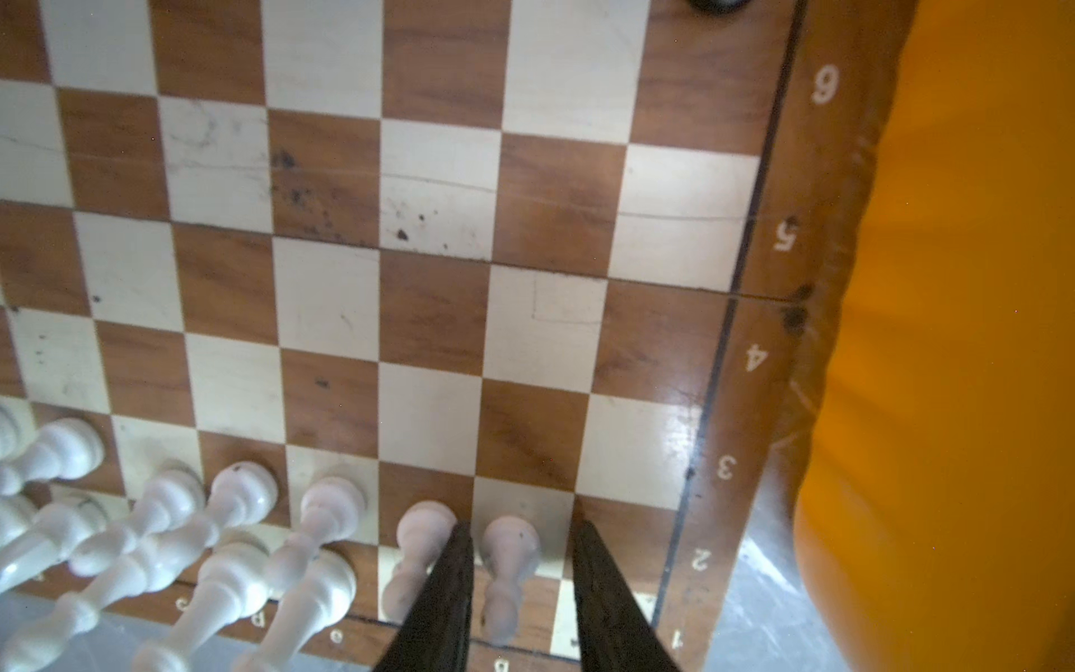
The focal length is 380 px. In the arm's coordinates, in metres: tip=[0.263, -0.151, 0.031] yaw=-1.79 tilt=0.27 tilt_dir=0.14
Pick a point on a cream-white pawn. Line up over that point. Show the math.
Cream-white pawn: at (423, 530)
Spot straight below the gripper: (521, 547)
Error right in the image ~ -0.024 m
Error up in the image ~ 0.004 m
Image right, in the arm's axes = (cos(yaw), sin(yaw)) = (cos(-1.79), sin(-1.79)) = (-0.217, -0.976)
Image up, in the arm's axes = (-sin(yaw), cos(yaw)) = (0.976, -0.217)
Move = error right * image right + error up * image up = -0.024 * (-0.217, -0.976) + 0.004 * (0.976, -0.217) = (0.009, 0.023) m
Goal = tip + move = (0.263, -0.151) + (0.009, 0.023) = (0.272, -0.128) m
Distance to move = sqrt(0.009**2 + 0.023**2) = 0.025 m
Lined up already (within 0.02 m)? 0.025 >= 0.02, so no
